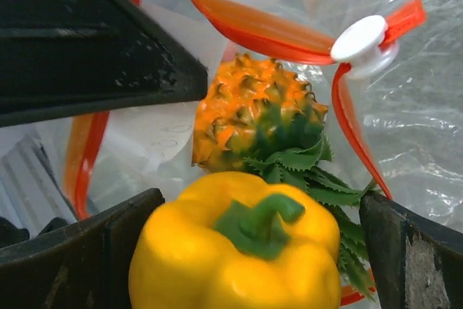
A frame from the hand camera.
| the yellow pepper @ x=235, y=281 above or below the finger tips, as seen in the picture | below |
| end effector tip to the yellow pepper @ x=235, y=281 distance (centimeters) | 6.5 |
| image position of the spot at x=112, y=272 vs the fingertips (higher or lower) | lower |
